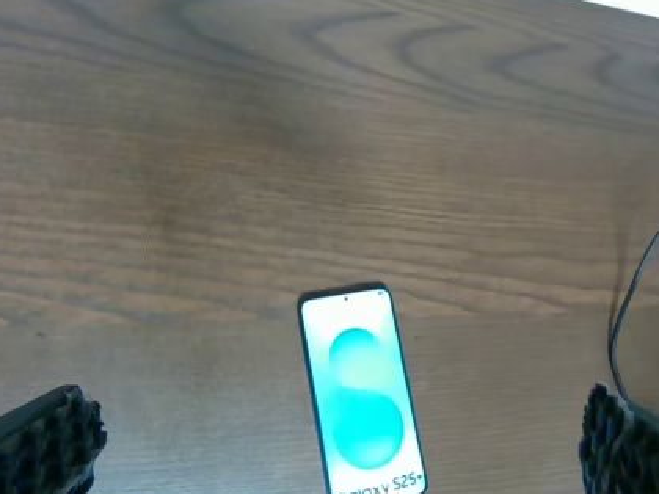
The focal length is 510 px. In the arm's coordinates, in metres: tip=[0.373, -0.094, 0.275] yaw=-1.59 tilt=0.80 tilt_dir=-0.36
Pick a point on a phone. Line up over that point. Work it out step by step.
Phone: at (364, 413)
Spot straight below the gripper: (207, 399)
Offset right in the image ≈ 0.113 m
Offset up in the image ≈ -0.009 m
Image right, in the arm's axes = (cos(yaw), sin(yaw)) = (cos(-1.59), sin(-1.59)) = (-0.019, -1.000)
Image up, in the arm's axes = (-sin(yaw), cos(yaw)) = (1.000, -0.019)
Move = offset right × image right + offset up × image up = 0.113 × (-0.019, -1.000) + (-0.009) × (1.000, -0.019) = (-0.011, -0.113) m
Target = tip + move = (0.373, -0.094) + (-0.011, -0.113) = (0.362, -0.207) m
Length of the move = √((-0.011)² + (-0.113)²) = 0.114 m
Lined up before moving (within 0.02 m)? 0.114 ≥ 0.02, so no
